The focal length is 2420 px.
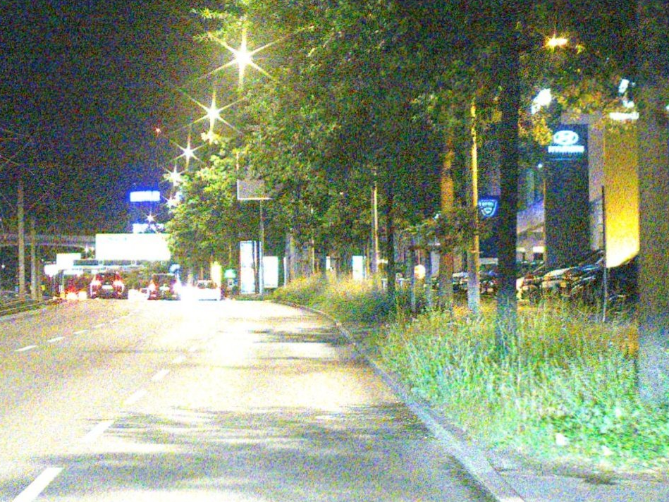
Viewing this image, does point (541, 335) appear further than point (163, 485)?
Yes

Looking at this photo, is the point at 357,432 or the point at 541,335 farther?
the point at 541,335

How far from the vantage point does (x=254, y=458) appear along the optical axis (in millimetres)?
20152

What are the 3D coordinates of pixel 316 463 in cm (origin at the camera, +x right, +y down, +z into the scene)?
(-15, 173, 1982)

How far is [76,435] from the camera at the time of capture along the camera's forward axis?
73.9 feet

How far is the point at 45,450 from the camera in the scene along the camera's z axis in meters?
20.5

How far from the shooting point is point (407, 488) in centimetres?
1786

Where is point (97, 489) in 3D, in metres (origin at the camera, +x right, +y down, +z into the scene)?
(-1.68, 1.69, 17.10)

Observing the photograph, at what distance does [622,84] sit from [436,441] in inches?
460

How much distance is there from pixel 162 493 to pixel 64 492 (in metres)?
0.69

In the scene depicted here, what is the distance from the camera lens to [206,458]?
20039 millimetres

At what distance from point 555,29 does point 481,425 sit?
1049 cm

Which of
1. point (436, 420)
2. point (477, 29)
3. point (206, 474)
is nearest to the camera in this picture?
point (206, 474)

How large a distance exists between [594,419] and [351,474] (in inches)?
103

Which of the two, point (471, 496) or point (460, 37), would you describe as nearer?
point (471, 496)

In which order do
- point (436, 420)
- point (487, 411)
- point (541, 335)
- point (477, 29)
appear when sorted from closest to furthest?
1. point (487, 411)
2. point (436, 420)
3. point (477, 29)
4. point (541, 335)

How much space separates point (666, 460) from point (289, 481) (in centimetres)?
277

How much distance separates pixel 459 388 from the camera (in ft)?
88.1

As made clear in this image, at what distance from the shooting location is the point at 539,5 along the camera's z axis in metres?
31.1

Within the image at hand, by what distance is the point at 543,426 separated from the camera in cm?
2020

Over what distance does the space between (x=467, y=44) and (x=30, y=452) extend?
13.0 metres

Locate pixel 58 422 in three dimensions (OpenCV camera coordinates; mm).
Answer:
(-2820, 1746, 24629)

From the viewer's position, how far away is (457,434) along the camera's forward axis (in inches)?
884
